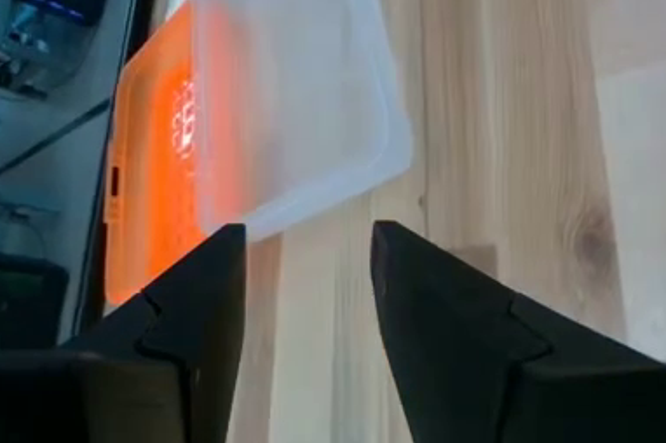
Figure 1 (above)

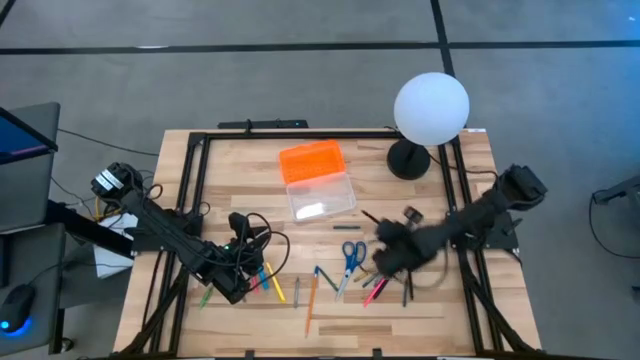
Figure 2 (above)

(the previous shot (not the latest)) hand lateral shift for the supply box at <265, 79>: left 7 millimetres
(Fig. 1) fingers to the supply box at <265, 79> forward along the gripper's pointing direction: 278 millimetres
